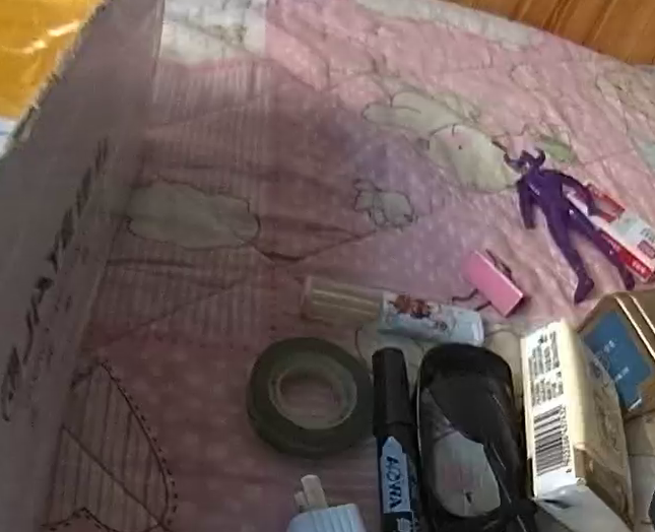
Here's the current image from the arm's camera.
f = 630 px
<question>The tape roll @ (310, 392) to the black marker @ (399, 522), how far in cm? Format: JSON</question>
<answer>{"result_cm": 6.0}</answer>
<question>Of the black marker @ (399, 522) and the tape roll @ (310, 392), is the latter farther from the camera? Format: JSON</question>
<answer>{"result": true}</answer>
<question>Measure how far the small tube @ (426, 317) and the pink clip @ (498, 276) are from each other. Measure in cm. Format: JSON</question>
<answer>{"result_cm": 4.8}</answer>
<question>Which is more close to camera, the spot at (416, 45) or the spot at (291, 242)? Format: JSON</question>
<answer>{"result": "spot at (291, 242)"}</answer>
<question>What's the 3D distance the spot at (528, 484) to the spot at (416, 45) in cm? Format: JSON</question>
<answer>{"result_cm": 34.3}</answer>
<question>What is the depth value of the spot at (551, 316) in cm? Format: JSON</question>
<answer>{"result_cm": 28.9}</answer>
